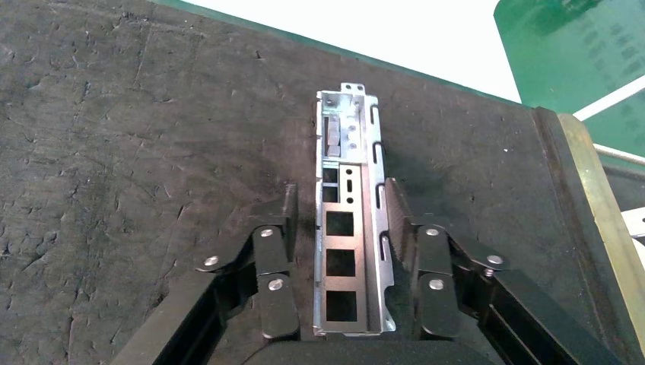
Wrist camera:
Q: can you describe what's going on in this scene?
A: a black two-fingered gripper is reaching over a worn, dark surface, with its fingers on either side of a long silver metal part full of cutouts. green and white areas show at the top right, next to a yellowish strip along the edge of the dark surface.
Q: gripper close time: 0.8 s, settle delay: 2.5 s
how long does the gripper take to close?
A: the gripper close time is 0.8 s.
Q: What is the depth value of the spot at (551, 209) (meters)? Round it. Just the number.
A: 0.27
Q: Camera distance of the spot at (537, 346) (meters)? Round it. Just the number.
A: 0.08
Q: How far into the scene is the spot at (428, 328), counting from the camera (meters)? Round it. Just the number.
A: 0.08
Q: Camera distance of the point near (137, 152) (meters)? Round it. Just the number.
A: 0.17
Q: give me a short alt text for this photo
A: a black gripper with its open fingers around a long slotted metal bracket on a scuffed dark surface.
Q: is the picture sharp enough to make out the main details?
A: yes, fairly sharp
